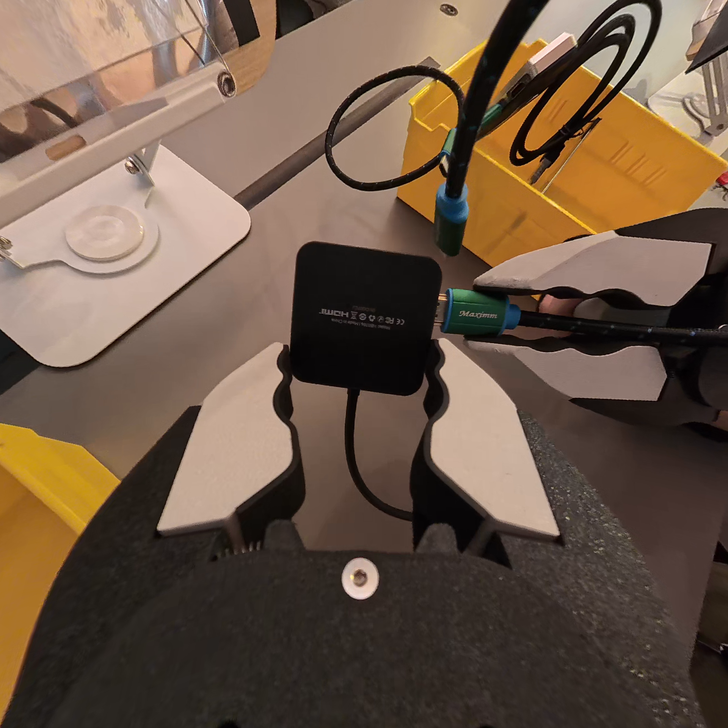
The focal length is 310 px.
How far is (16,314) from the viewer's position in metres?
0.254

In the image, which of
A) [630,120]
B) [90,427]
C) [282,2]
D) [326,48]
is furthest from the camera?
[282,2]

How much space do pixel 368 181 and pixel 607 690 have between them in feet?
1.388

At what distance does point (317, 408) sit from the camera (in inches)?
10.83

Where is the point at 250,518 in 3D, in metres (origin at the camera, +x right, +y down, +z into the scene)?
(-0.024, 0.032, 0.064)

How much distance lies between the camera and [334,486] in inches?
10.12

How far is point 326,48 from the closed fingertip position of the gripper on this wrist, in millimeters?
529

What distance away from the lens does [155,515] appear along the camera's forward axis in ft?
0.201

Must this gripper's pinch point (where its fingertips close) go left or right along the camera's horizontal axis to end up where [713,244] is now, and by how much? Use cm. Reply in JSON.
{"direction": "right", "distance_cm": 14.5}

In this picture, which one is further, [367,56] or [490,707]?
[367,56]

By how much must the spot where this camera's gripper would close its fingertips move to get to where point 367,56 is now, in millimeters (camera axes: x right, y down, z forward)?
(7, -439, 300)

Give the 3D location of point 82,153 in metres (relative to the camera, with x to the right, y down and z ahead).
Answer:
(-0.141, -0.105, 0.153)

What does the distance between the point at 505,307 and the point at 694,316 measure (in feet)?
0.287

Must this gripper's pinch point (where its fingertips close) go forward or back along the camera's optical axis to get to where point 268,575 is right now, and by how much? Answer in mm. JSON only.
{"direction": "back", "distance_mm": 95}

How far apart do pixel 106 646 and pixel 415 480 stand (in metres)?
0.063

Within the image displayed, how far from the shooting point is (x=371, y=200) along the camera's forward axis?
362 millimetres

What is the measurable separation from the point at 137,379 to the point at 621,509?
17.96 inches

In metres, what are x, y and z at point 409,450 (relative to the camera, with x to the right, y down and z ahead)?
(0.041, 0.078, 0.277)

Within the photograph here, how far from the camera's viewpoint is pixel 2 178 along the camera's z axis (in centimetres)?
14.3

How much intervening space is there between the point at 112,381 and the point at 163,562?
0.265 metres

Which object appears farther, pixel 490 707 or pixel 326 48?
pixel 326 48

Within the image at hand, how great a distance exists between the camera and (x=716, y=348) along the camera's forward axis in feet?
0.436

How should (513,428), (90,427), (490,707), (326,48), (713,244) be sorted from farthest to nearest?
1. (326,48)
2. (90,427)
3. (713,244)
4. (513,428)
5. (490,707)

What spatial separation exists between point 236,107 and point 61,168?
0.310 meters

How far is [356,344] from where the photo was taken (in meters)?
0.130

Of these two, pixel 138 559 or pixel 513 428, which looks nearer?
pixel 138 559

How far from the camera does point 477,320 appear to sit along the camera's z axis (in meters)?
0.131
